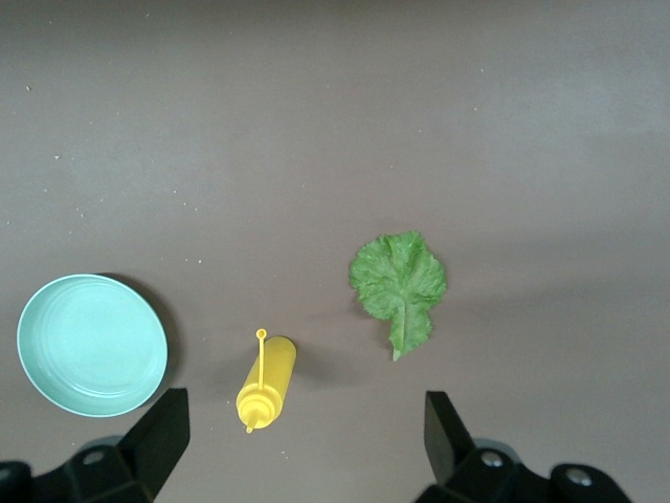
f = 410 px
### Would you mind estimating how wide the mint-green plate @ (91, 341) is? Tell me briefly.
Best guess: 8 inches.

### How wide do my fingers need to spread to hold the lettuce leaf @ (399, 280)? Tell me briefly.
Around 4 inches across.

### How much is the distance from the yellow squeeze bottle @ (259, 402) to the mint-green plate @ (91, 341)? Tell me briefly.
Best guess: 12 inches.

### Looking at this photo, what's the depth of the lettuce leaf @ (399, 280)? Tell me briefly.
The depth is 20 inches.

